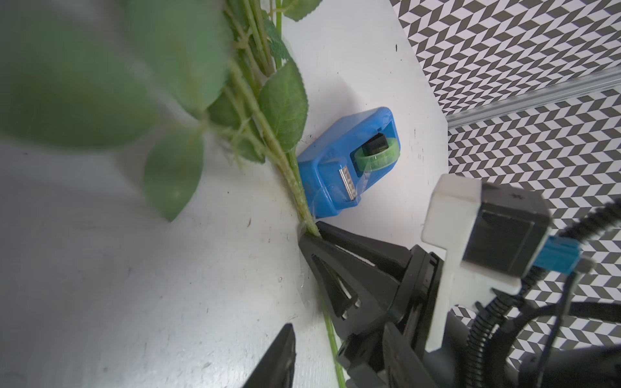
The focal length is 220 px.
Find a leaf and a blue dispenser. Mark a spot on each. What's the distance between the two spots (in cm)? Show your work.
Leaf: pixel (173, 167), depth ≈ 11.2 cm
Blue dispenser: pixel (348, 158), depth ≈ 18.5 cm
Difference across the image ≈ 10.2 cm
Depth difference = 18.5 - 11.2 = 7.3 cm
Total distance = √(difference across the image² + depth difference²) = √(10.2² + 7.3²) = 12.5 cm
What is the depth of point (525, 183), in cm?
62.1
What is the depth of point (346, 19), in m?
0.267
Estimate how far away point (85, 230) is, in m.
0.089
